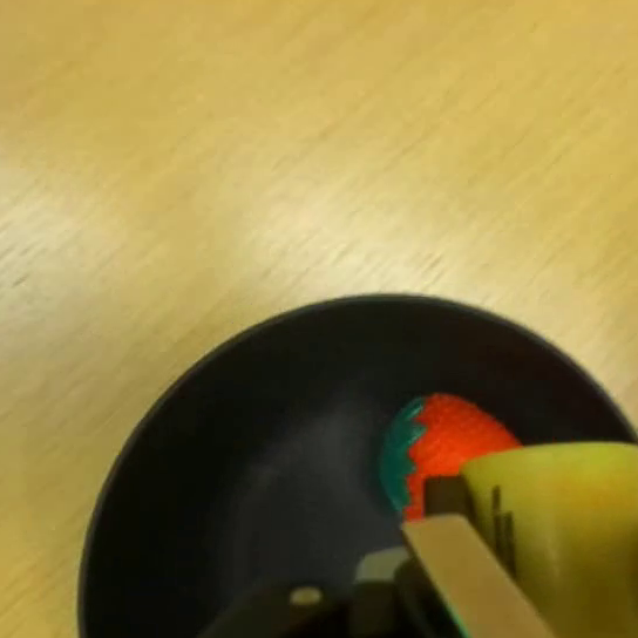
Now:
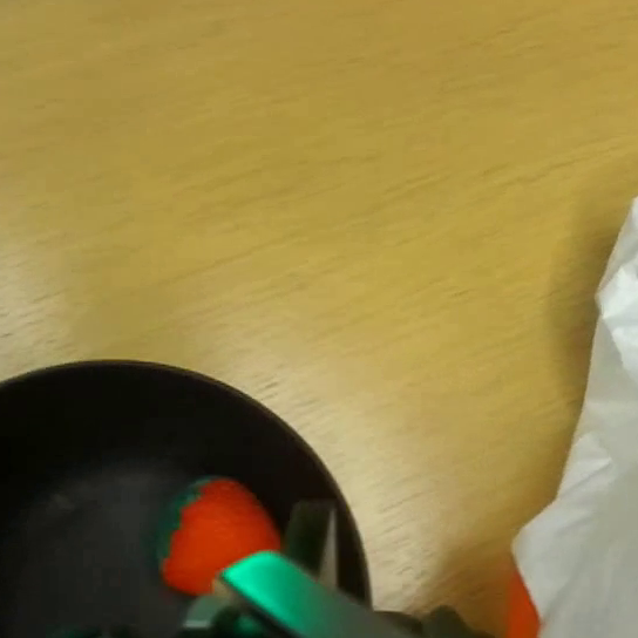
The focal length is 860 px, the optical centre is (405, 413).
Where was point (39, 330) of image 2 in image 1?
[159, 287]
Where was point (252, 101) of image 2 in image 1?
out of view
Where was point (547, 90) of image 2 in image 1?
out of view
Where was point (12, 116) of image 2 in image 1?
[21, 35]
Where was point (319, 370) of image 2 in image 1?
[483, 225]
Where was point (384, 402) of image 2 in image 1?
[567, 239]
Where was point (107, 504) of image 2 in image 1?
[309, 456]
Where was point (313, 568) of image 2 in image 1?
on the gripper
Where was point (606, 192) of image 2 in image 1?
out of view
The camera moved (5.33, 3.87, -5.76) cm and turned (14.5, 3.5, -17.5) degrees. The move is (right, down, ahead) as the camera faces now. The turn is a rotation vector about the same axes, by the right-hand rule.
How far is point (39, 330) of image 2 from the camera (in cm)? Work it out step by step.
Same point in image 1: (159, 287)
Lens distortion: small
Corrected for the turn = (159, 287) rotated by (-14.5, -3.5, 17.5) degrees = (123, 426)
Parallax in y = 426 − 330 = 96 px
Pixels from centre = 426 − 413 = 13 px
Depth = (focal length × move down − pixels from centre × move ahead) ÷ parallax = (860 × 3.87 − 13 × (-5.76)) ÷ 96 = (3328.2 − (-74.88)) ÷ 96 = 3403.08 ÷ 96 = 35.4 cm
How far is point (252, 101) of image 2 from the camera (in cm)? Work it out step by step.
Same point in image 1: out of view, so can't triangulate
Depth ≈ 39.2 cm
